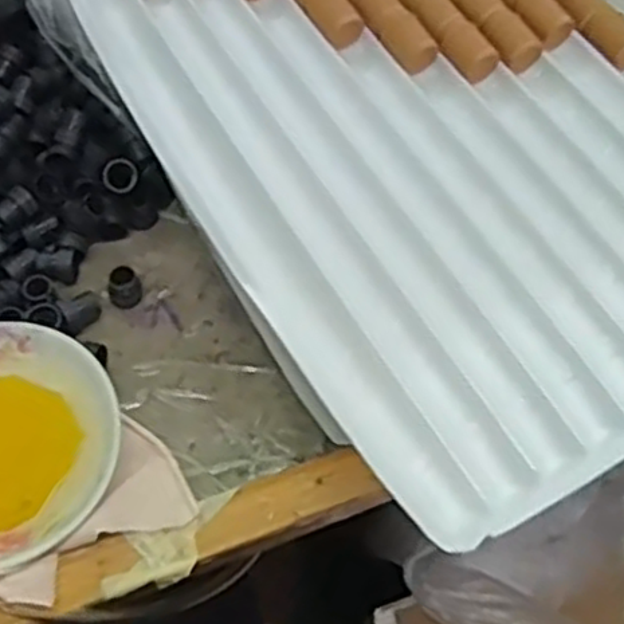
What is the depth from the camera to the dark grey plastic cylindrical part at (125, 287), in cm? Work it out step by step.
Opposite edges: (125, 265), (125, 309)
Actual size across the view: about 2.7 cm
Apparent size = 309 - 265 = 44 px
Focal length: about 860 px
Distance from the camera = focal length * actual size / apparent size = 860 * 2.7 / 44 = 52.8 cm
